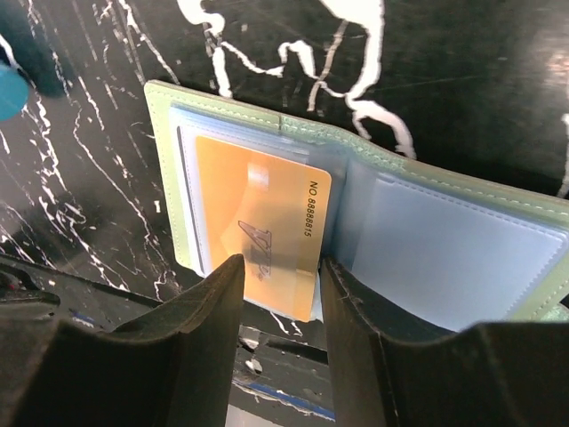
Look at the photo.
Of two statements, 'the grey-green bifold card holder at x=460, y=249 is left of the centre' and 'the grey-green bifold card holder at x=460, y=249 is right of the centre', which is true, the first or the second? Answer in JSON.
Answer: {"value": "the second"}
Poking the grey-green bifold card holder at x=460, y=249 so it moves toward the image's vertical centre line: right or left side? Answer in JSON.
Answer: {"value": "right"}
